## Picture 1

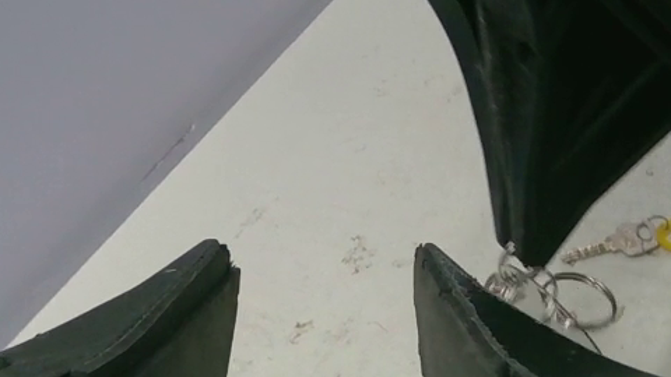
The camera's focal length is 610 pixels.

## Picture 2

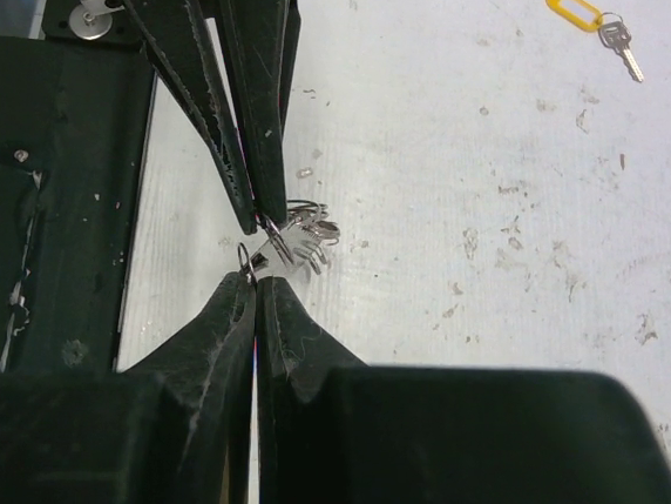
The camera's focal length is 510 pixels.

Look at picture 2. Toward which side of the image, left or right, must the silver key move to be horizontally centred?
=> Left
